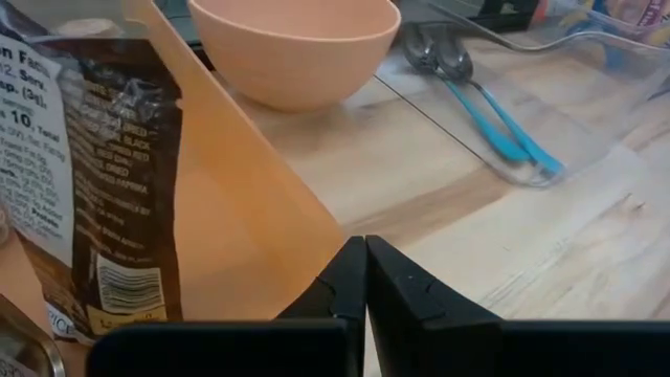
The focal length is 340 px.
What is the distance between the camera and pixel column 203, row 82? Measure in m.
about 0.190 m
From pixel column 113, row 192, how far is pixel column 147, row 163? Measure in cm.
about 1.1 cm
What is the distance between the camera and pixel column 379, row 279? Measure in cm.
about 8.3 cm
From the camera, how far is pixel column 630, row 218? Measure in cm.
about 24.1 cm
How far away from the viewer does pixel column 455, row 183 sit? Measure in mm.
about 239 mm
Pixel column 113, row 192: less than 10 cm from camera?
yes
